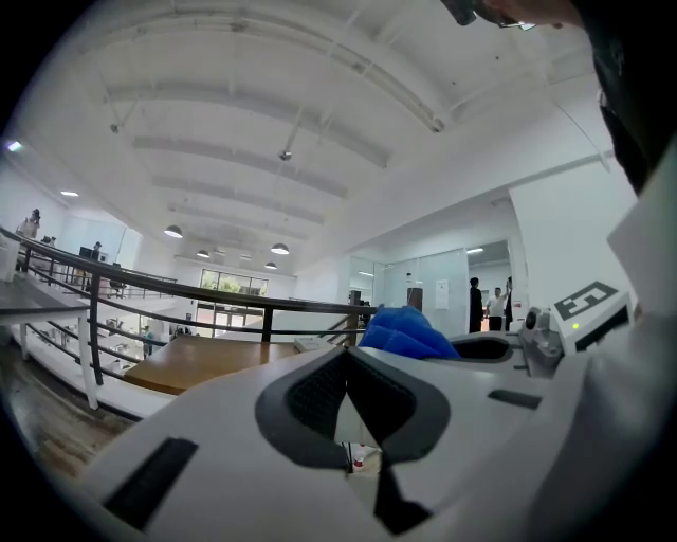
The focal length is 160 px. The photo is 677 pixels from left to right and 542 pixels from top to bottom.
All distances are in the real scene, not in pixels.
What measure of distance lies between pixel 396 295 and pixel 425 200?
118.38 inches

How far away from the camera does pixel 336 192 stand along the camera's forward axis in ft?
12.002

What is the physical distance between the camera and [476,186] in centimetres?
127.8

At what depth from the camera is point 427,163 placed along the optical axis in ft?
6.149

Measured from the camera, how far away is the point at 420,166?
1.999m

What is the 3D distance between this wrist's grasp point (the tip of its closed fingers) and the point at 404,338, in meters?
0.061

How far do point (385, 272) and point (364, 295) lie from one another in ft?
3.362

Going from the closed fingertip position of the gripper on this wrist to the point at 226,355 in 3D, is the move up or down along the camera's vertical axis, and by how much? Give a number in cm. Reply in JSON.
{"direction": "down", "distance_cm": 34.8}

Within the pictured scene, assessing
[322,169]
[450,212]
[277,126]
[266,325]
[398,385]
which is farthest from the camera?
[322,169]

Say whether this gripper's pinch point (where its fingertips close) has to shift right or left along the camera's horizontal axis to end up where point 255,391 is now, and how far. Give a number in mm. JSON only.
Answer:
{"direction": "left", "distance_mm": 44}

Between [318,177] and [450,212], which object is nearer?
[450,212]

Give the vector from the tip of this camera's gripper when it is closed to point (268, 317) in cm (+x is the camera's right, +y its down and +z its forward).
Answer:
(-51.8, 27.7, 92.2)

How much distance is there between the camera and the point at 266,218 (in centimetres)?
465.5

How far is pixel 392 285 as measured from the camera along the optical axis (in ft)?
14.876

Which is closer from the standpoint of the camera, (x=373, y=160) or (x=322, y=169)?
(x=373, y=160)

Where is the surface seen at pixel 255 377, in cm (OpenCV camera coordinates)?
(-4.1, 5.2, 6.3)

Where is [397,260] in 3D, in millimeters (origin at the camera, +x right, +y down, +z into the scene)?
(1637, -256, 4559)

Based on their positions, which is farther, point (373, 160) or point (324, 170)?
point (324, 170)

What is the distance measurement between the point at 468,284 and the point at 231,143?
5.536 metres

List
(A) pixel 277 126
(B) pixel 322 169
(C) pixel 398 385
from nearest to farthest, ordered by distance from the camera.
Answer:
(C) pixel 398 385 → (A) pixel 277 126 → (B) pixel 322 169

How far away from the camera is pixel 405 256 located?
4.231 m

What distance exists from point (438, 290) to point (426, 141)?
3.026 meters

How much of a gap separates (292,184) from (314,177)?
0.580m

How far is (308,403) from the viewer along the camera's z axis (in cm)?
6.4

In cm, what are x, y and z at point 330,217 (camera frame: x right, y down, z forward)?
(-31.4, -149.2, 443.8)

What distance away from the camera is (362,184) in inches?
133.68

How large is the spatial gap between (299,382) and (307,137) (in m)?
3.282
